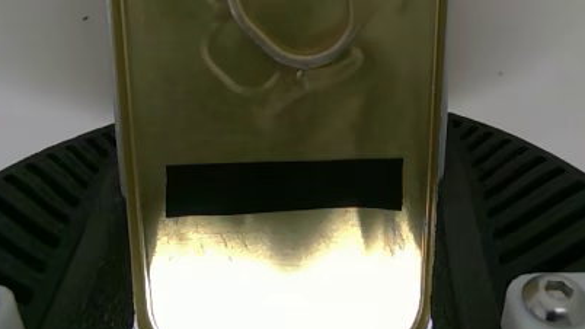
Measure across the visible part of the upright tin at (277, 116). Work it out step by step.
Actual size ~ 5.4 cm
Edge pixels: (118, 116), (443, 116)
Size in the image = 443 - 118 = 325 px
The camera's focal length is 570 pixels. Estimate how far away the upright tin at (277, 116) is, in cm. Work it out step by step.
Distance = focal length * actual size / size in the image = 570 * 5.4 / 325 = 9.5 cm
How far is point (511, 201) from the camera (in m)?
0.089
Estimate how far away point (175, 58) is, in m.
0.093
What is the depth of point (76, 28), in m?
0.141
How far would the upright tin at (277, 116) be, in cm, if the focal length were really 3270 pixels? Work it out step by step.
Distance = focal length * actual size / size in the image = 3270 * 5.4 / 325 = 54.3 cm
